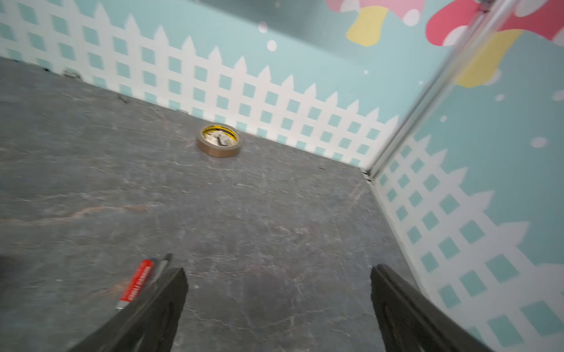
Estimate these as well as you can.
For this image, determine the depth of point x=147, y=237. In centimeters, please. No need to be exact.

26 centimeters.

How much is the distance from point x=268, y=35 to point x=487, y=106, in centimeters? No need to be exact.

46 centimeters.

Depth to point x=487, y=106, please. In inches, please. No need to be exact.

15 inches.

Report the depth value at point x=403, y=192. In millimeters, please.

492 millimeters.

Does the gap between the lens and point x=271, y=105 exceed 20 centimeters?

Yes.

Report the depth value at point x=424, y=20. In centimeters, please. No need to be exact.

43 centimeters.

